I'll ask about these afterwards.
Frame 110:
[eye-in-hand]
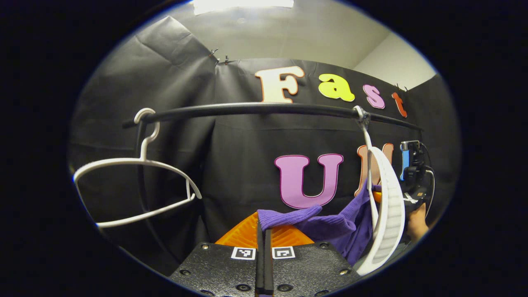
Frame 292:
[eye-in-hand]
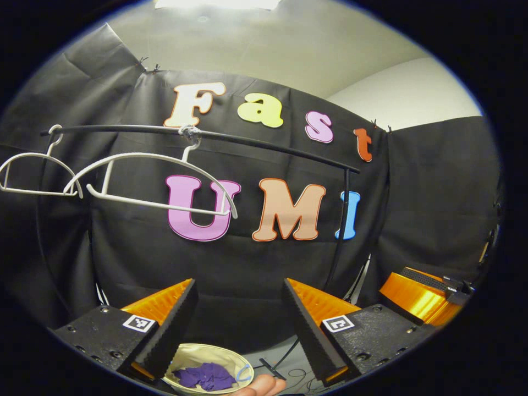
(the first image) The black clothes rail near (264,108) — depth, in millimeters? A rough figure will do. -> 165 mm
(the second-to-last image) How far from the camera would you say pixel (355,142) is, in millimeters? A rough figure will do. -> 547 mm
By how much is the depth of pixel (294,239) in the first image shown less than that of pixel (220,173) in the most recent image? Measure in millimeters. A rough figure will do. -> 632 mm
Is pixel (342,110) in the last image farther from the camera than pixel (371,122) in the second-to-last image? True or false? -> true
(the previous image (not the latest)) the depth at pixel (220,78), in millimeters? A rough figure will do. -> 696 mm
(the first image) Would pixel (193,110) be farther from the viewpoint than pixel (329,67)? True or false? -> false
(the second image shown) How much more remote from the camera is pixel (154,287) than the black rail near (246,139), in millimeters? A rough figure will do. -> 183 mm
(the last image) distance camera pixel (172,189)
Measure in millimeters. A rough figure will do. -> 656 mm
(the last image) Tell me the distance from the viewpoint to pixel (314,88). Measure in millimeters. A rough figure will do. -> 1966 mm
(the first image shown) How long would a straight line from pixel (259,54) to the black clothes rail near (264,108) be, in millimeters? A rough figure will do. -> 2081 mm
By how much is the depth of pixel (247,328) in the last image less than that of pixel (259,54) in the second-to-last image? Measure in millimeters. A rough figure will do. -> 812 mm
